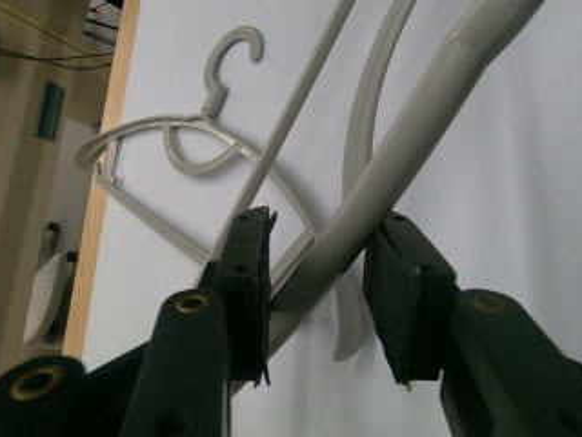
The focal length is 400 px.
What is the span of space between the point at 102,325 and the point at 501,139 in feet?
1.219

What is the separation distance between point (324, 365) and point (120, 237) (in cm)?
26.1

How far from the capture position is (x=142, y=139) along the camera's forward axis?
1.326ft

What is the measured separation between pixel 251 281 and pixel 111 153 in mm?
408

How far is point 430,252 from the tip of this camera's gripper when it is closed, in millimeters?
39

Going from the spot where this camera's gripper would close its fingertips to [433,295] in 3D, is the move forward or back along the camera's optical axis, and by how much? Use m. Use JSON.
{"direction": "back", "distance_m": 0.040}

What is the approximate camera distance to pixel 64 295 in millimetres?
1769

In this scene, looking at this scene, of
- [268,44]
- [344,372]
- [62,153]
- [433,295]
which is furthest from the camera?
[62,153]

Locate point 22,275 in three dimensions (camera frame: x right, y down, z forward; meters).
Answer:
(-0.864, 0.184, 1.235)

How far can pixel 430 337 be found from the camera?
77mm

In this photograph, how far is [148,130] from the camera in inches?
15.80

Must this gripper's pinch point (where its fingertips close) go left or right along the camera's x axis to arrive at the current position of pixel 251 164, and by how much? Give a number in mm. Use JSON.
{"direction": "left", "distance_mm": 35}

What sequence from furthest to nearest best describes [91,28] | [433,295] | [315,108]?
[91,28]
[315,108]
[433,295]

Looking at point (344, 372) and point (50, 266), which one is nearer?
point (344, 372)

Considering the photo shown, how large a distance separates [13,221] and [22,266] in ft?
0.489

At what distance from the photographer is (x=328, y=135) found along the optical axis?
0.255m

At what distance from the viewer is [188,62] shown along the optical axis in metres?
0.380

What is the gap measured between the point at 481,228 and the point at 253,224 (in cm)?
13.1

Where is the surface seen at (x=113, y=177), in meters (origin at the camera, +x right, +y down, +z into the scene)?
(-0.191, -0.044, 0.418)

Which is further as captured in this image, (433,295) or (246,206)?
(246,206)

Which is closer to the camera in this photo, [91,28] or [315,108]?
[315,108]

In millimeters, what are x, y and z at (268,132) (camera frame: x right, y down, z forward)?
(-17, -63, 290)

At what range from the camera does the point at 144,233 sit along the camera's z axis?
366 millimetres

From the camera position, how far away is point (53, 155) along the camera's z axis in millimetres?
1355

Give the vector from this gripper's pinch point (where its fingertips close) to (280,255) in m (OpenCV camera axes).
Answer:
(-0.013, 0.017, 0.145)

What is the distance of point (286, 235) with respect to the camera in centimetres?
25.9

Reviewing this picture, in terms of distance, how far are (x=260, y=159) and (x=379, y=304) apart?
0.195 meters
